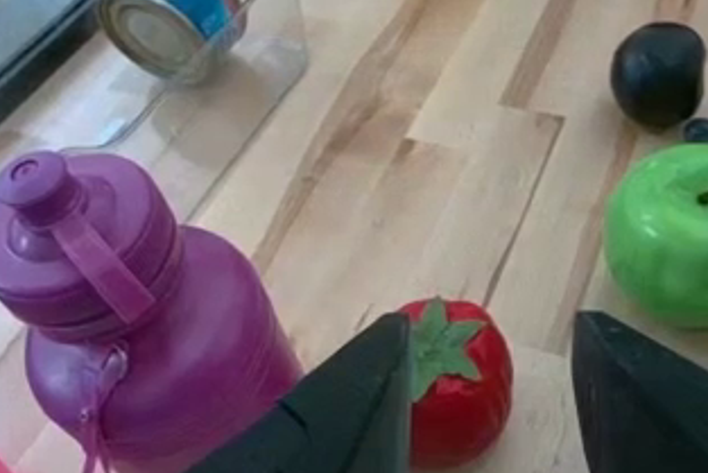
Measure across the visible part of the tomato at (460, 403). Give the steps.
Physical size: about 6.1 cm
Endpoints: (454, 302), (464, 461)
Size in pixels = sqrt((464 - 454)^2 + (461 - 302)^2) = 159 px
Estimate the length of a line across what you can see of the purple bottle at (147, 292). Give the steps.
Physical size: about 6.4 cm
Endpoints: (28, 351), (236, 250)
Size in pixels = sqrt((236 - 28)^2 + (351 - 250)^2) = 231 px
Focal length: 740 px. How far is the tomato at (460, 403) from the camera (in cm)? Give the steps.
Depth = focal length * physical size / size in pixels = 740 * 6.1 / 159 = 28.4 cm
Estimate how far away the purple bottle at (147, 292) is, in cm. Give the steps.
Depth = focal length * physical size / size in pixels = 740 * 6.4 / 231 = 20.5 cm
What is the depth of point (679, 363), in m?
0.087
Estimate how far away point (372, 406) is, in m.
0.074
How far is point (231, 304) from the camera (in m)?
0.211
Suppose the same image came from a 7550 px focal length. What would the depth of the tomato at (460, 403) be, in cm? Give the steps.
Depth = focal length * physical size / size in pixels = 7550 * 6.1 / 159 = 289.7 cm
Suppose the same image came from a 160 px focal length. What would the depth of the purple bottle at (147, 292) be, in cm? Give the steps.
Depth = focal length * physical size / size in pixels = 160 * 6.4 / 231 = 4.4 cm
